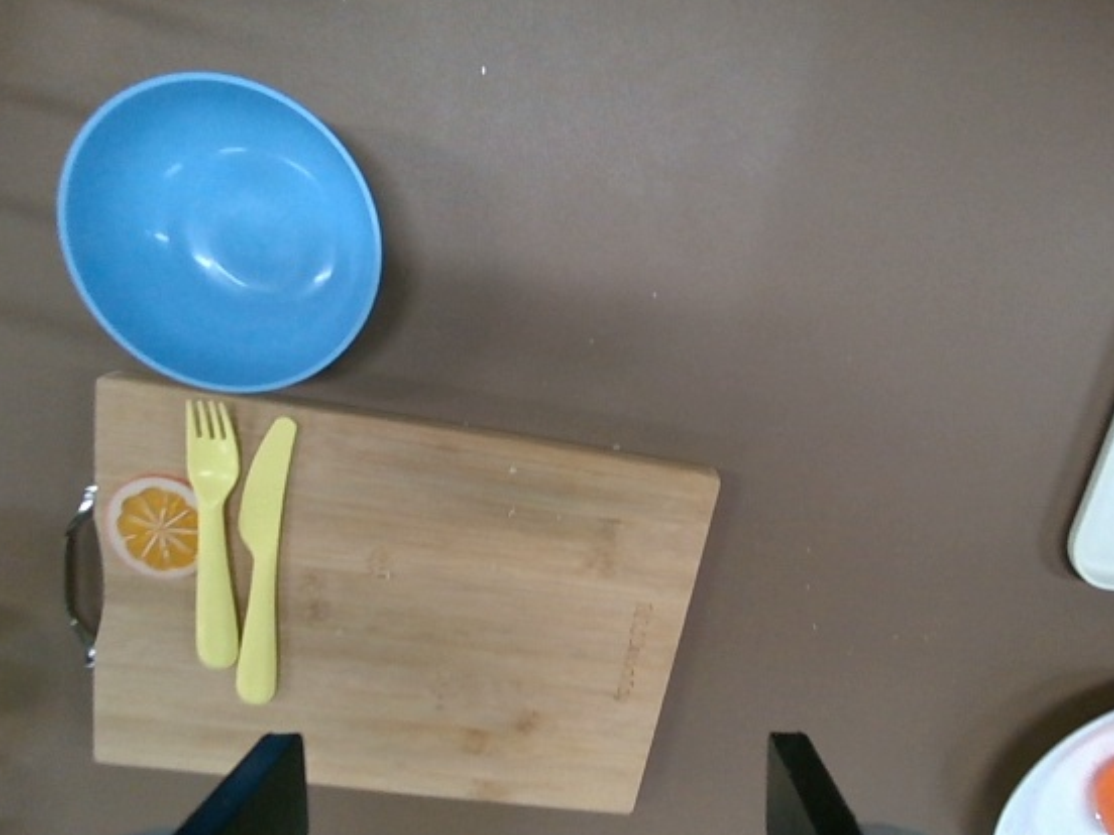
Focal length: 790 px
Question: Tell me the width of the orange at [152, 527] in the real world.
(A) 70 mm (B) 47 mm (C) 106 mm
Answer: B

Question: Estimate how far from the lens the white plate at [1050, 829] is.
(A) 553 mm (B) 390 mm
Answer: A

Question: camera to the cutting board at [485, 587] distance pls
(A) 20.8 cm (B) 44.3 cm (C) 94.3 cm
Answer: B

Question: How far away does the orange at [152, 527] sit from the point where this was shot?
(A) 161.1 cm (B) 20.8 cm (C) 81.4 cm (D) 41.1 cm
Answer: D

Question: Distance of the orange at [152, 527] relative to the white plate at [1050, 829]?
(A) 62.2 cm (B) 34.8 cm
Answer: A

